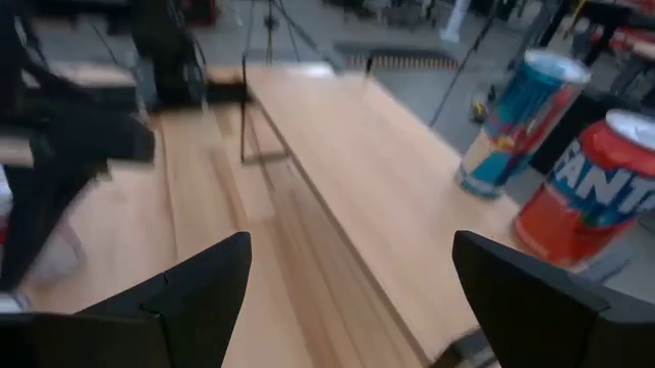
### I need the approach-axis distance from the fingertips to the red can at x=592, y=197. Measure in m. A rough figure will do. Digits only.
0.13

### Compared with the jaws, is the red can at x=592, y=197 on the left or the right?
right

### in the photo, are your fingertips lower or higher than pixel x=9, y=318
higher

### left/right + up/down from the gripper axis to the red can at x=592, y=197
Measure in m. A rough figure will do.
right 0.18 and down 0.04

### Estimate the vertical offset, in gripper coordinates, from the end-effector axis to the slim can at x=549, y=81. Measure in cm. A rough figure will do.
up 4

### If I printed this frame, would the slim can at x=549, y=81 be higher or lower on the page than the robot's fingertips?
higher

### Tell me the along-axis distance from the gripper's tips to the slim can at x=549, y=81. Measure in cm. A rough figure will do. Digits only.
18

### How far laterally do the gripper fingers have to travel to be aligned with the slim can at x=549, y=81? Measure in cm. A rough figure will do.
right 17

